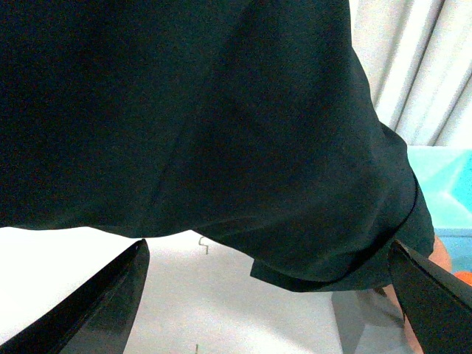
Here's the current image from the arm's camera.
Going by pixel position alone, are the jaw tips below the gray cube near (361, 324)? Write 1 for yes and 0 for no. 0.
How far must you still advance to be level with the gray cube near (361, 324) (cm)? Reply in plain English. In the pointing direction, the distance still to close between the jaws and the gray cube near (361, 324) is 9.7 cm.
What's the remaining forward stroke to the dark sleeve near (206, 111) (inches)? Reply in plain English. Projected onto the approach axis, the distance from the fingertips to the dark sleeve near (206, 111) comes to 0.2 in.
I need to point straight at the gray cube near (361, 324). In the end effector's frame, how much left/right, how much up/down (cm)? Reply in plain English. The sideways and vertical offset from the gripper's axis to the gray cube near (361, 324) is 11.3 cm right and 19.2 cm down.
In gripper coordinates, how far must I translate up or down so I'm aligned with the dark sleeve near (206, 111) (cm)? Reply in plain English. The up/down offset of the dark sleeve near (206, 111) from the tool axis, in the end effector's frame, is 4.5 cm up.
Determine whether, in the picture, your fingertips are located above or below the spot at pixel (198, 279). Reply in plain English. In the picture, the fingertips are above the spot at pixel (198, 279).
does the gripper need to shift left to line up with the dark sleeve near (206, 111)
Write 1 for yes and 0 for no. 1
